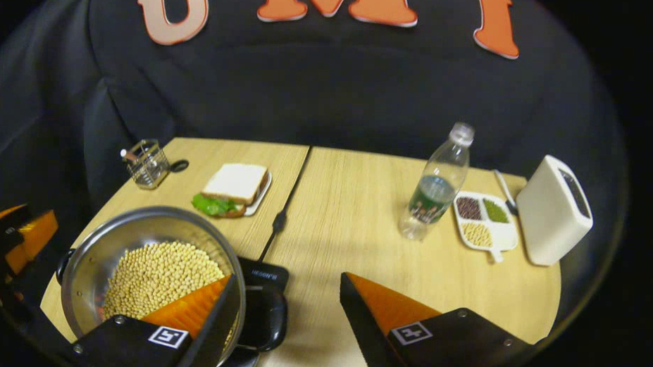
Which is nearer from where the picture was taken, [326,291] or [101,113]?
[326,291]

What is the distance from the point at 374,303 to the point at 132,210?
13.30 inches

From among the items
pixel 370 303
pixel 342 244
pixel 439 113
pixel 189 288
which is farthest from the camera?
pixel 439 113

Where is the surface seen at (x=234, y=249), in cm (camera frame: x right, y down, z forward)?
(-13.2, 11.2, 29.7)

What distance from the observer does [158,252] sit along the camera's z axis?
0.826ft

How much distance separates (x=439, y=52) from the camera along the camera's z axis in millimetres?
337

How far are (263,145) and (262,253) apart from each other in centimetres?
32.0

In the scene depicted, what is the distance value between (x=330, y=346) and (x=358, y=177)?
33.9cm

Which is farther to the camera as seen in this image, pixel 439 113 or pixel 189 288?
pixel 439 113

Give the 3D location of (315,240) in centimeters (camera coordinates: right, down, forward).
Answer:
(-1.5, 9.6, 32.6)

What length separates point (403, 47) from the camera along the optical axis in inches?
13.65

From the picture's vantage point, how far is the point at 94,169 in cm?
52.4

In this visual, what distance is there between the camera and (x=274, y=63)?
0.405 m

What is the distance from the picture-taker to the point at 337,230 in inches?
13.56

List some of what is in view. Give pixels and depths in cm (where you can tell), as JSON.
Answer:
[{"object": "black induction cooktop", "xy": [267, 273], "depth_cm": 26.8}, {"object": "plate", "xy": [262, 194], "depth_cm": 38.9}, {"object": "water bottle", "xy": [438, 185]}, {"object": "wooden table", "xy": [355, 219], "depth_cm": 36.5}, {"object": "wire holder", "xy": [144, 164]}, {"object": "pot", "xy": [115, 251], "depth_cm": 21.7}]

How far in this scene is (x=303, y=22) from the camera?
0.327 metres

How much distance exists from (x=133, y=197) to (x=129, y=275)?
0.750ft

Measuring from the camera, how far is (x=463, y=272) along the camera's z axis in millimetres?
288
